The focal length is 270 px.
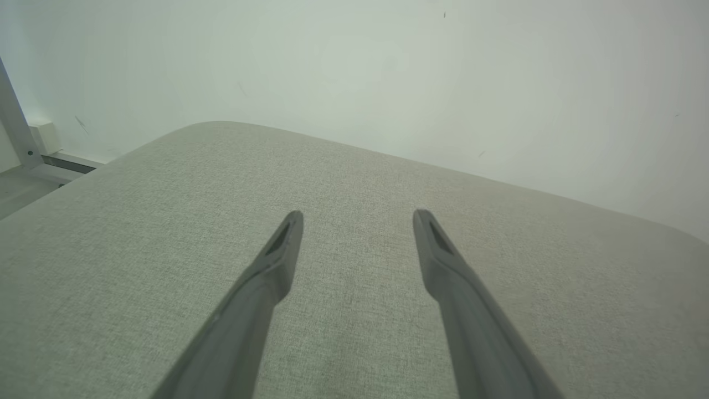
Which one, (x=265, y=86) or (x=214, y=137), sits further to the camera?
(x=265, y=86)

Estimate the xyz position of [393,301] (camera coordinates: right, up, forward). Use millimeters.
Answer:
(31, -73, 216)

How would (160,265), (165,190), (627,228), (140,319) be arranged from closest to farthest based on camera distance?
(140,319), (160,265), (165,190), (627,228)

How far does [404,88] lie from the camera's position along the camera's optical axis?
22.90 inches

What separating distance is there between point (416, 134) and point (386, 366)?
54.7 cm

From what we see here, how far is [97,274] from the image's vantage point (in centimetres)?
19.3

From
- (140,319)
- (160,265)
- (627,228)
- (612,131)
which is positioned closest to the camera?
(140,319)

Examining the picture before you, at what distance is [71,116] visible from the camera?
681 millimetres

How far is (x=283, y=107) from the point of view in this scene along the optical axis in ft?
2.054

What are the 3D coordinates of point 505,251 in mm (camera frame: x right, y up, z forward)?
(164, -45, 289)

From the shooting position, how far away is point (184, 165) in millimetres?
326

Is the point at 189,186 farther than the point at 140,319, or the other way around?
the point at 189,186

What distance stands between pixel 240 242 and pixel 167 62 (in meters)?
0.609

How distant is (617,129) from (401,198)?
0.610 metres

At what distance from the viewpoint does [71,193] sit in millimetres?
264

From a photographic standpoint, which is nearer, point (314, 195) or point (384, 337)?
point (384, 337)

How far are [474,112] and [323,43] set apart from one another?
1.178 ft

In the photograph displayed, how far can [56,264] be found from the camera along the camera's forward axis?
0.194 metres

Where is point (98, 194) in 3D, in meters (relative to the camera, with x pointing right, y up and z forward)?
(-0.262, 0.017, 0.264)

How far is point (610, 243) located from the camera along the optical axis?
0.349 m

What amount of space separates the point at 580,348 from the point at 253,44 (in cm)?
71.2

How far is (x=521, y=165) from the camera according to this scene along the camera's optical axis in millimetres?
644

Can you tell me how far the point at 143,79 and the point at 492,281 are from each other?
825 millimetres
